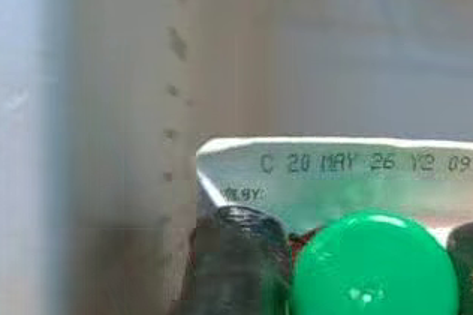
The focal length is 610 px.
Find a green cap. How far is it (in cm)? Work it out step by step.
Pixel: (373, 282)
Edge pixels: (292, 303), (457, 303)
Apparent span = 457 - 292 = 165 px
Real span ≈ 2.4 cm
Depth = focal length * real span / apparent span = 610 * 2.4 / 165 = 8.9 cm
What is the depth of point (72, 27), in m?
0.08
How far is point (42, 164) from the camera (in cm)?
7.7
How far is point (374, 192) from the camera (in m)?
0.10
